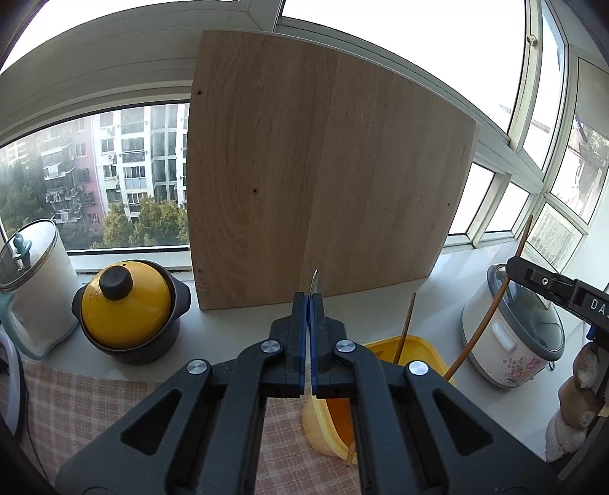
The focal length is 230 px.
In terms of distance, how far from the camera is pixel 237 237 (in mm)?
317

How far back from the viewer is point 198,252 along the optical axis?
0.307 m

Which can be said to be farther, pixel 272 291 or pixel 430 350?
pixel 272 291

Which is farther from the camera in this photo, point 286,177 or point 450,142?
point 450,142

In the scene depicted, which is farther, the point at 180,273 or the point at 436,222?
the point at 436,222

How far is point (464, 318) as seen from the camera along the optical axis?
1.305ft

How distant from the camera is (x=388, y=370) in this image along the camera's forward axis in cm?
6.9

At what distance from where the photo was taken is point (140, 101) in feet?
0.754

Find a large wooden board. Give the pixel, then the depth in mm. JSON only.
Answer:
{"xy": [324, 168], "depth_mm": 310}

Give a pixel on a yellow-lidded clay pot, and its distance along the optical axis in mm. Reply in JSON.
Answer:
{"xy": [127, 305], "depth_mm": 222}

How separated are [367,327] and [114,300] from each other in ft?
1.347

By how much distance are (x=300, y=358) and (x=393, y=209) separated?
368mm

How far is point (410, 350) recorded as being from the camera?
0.749 feet

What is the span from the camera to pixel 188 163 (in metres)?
0.244

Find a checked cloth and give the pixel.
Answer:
[88,404]

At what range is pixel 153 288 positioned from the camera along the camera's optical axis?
0.264 m

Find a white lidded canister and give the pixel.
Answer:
(34,274)

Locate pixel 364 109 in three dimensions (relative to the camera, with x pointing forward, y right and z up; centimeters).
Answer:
(28.3, 8.2, 18.3)

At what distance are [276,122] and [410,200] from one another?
27.8 cm

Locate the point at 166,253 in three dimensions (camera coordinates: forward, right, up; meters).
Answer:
(0.415, -0.281, -0.027)

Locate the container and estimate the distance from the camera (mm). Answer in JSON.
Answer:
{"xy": [415, 350], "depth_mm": 225}

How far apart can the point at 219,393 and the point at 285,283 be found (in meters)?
0.331

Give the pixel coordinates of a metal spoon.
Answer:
(315, 283)
